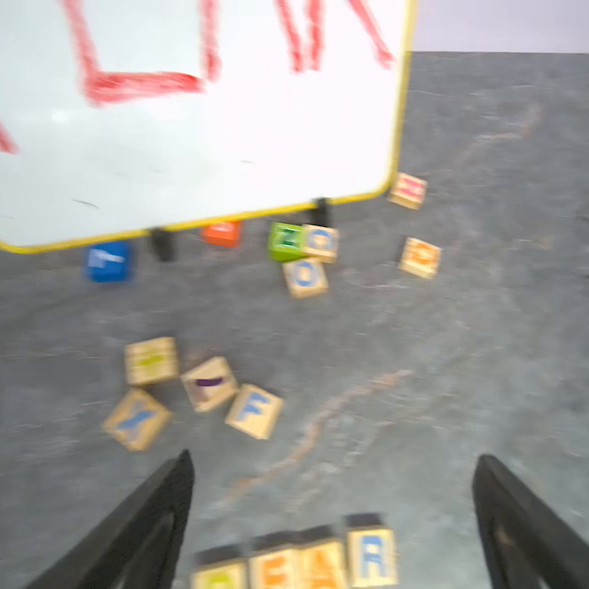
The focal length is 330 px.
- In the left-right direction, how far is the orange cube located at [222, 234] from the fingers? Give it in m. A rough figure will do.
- Approximately 0.09 meters to the left.
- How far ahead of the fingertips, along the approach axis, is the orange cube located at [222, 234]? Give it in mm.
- The orange cube located at [222, 234]: 235 millimeters.
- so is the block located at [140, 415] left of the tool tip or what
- yes
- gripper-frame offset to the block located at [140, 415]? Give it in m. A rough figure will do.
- The gripper should go 0.13 meters to the left, 0.10 meters down and 0.12 meters forward.
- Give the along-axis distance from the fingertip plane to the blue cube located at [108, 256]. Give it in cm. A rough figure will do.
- Around 20 centimeters to go.
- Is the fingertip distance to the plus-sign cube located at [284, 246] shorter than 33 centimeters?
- yes
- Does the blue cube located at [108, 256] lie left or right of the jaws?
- The blue cube located at [108, 256]? left.
